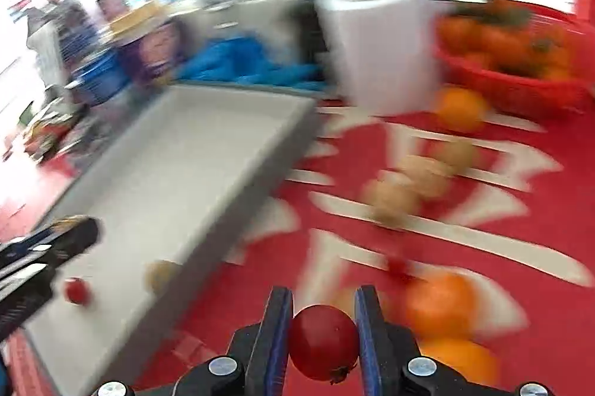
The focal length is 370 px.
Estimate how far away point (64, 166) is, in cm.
38.4
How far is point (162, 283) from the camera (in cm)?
19.2
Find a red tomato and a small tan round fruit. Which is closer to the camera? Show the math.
Red tomato: at (321, 339), depth ≈ 10.0 cm
Small tan round fruit: at (427, 173), depth ≈ 21.5 cm
Compare the depths: 10.0 < 21.5
Closer to the camera: red tomato
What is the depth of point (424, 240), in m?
0.213
